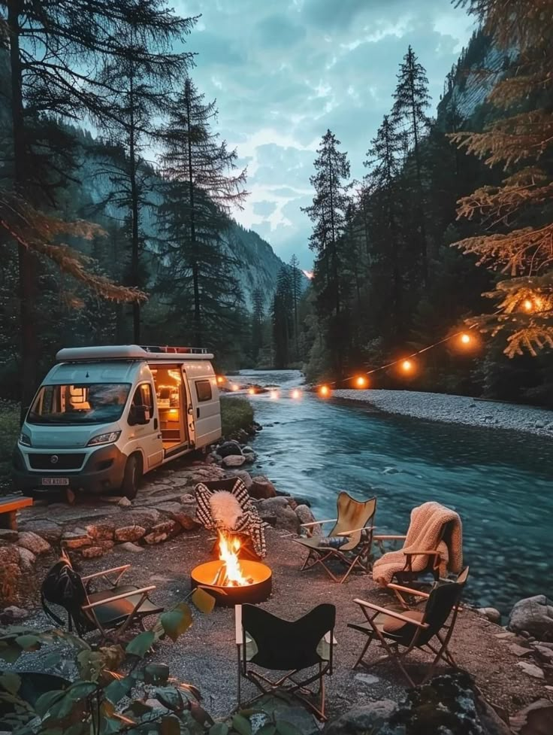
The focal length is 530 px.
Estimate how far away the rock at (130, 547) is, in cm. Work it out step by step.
Endpoints: (120, 544), (143, 551)
Physical size ≈ 33.5 cm
Size in the image = √((143 - 120)² + (551 - 544)²) = 24 px
Distance from the camera = focal length × physical size / size in the image = 530 × 33.5 / 24 = 739.8 cm
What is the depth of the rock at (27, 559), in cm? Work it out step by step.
Endpoints: (22, 547), (29, 570)
Physical size ≈ 28.9 cm
Size in the image = √((29 - 22)² + (570 - 547)²) = 24 px
Distance from the camera = focal length × physical size / size in the image = 530 × 28.9 / 24 = 638.2 cm
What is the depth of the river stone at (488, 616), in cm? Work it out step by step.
Endpoints: (476, 609), (500, 622)
Physical size ≈ 32.5 cm
Size in the image = √((500 - 476)² + (622 - 609)²) = 27 px
Distance from the camera = focal length × physical size / size in the image = 530 × 32.5 / 27 = 638.0 cm
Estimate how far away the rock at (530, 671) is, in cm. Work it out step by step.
Endpoints: (518, 662), (544, 677)
Physical size ≈ 26.1 cm
Size in the image = √((544 - 518)² + (677 - 662)²) = 30 px
Distance from the camera = focal length × physical size / size in the image = 530 × 26.1 / 30 = 461.1 cm
